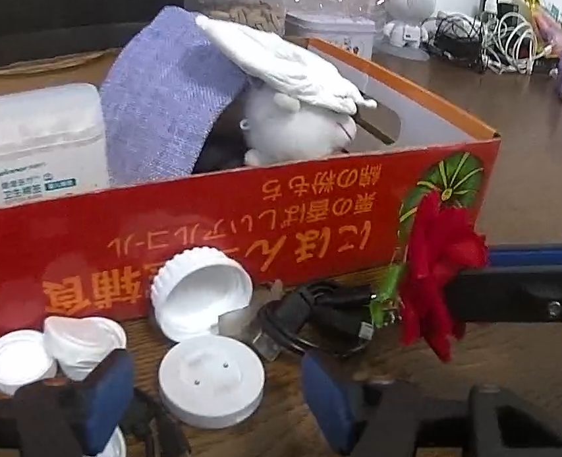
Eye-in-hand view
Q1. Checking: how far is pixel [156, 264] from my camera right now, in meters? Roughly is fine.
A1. Measured from the camera, pixel [156, 264] is 0.20 m away.

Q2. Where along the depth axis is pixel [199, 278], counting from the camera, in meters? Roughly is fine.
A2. Pixel [199, 278] lies at roughly 0.19 m from the camera.

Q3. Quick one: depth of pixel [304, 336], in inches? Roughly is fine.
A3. The estimated depth of pixel [304, 336] from the camera is 8 in.

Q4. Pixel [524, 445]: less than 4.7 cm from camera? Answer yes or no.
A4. no

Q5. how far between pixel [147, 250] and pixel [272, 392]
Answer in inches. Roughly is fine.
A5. distance from pixel [147, 250] to pixel [272, 392] is roughly 3 in

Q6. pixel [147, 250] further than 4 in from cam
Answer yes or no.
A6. yes

